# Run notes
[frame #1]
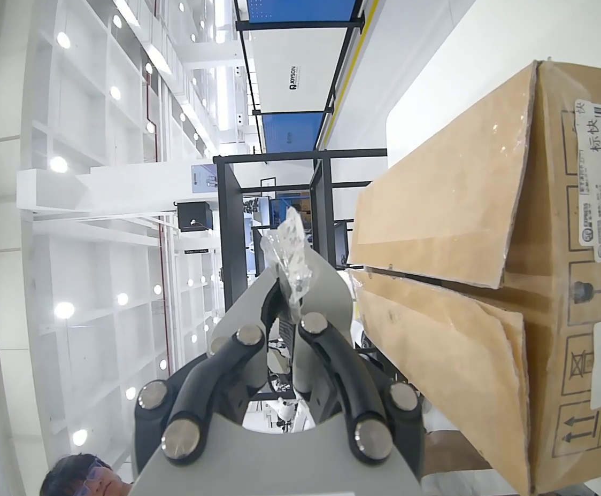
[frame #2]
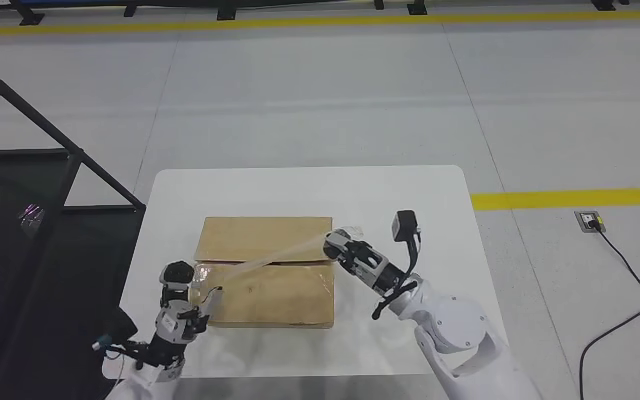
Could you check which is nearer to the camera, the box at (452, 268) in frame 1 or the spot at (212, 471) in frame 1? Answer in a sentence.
The box at (452, 268) in frame 1 and the spot at (212, 471) in frame 1 differ in depth, and the closer of them is the spot at (212, 471) in frame 1.

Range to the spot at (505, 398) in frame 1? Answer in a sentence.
From where the picture was taken, the spot at (505, 398) in frame 1 is about 5.9 in away.

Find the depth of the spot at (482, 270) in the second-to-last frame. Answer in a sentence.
The camera is separated from the spot at (482, 270) in the second-to-last frame by 5.9 in.

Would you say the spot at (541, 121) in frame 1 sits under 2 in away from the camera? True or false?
false

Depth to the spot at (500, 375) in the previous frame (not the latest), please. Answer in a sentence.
The camera is separated from the spot at (500, 375) in the previous frame (not the latest) by 6.0 in.

